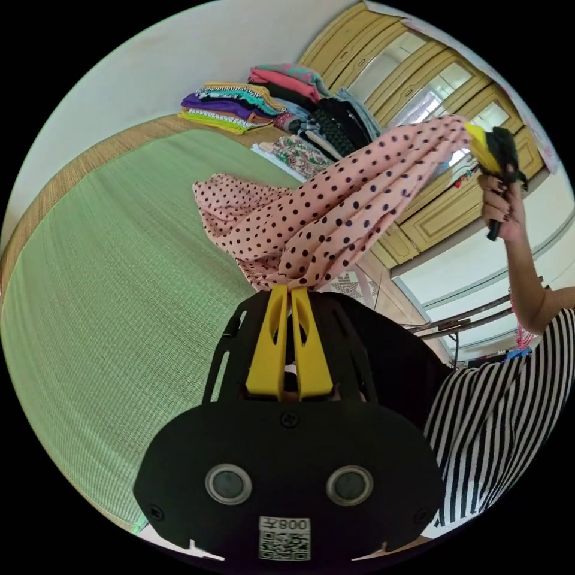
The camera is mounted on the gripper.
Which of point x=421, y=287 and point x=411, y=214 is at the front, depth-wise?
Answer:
point x=411, y=214
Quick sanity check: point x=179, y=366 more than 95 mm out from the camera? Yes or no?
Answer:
yes
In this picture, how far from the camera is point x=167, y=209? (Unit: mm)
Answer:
250 mm
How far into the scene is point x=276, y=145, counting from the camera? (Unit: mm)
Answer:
468 mm
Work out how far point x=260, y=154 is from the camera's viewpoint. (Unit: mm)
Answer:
461 mm
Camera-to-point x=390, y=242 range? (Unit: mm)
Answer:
1346 mm
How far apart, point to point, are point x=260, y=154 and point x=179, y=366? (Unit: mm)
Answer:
642 mm
